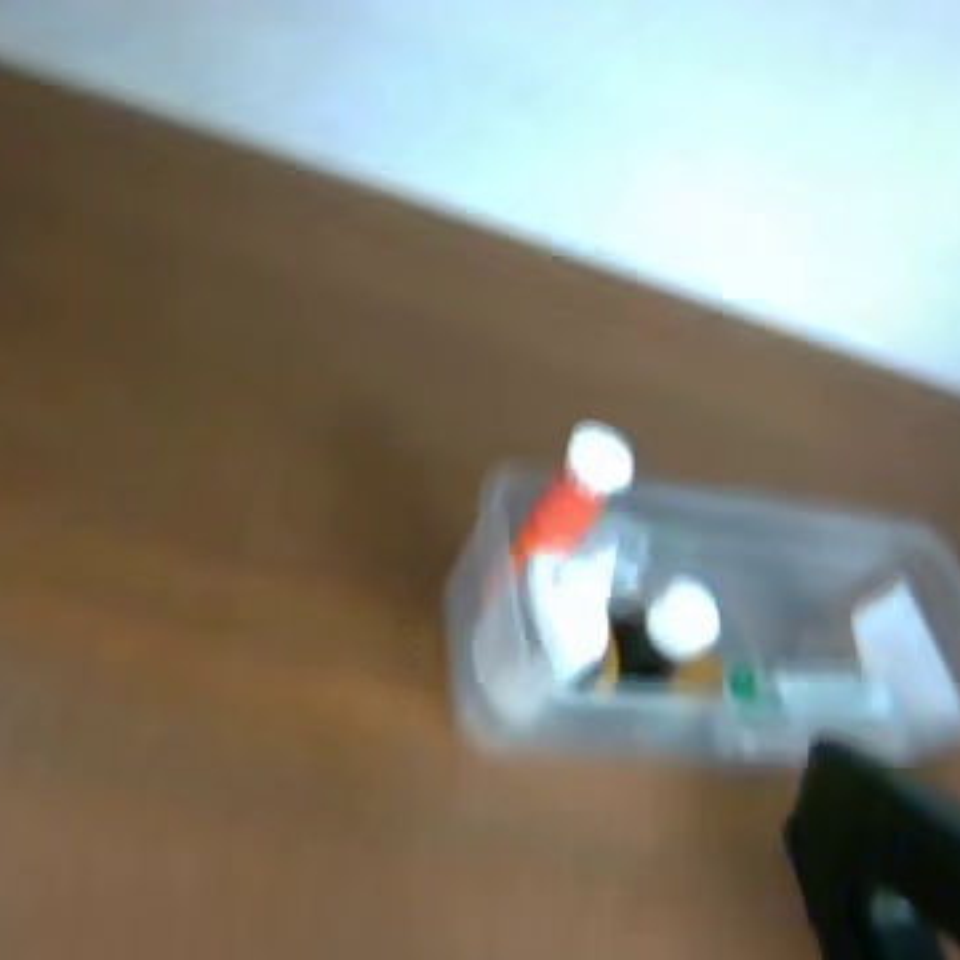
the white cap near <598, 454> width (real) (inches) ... 1.4
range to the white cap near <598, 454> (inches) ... 17.2
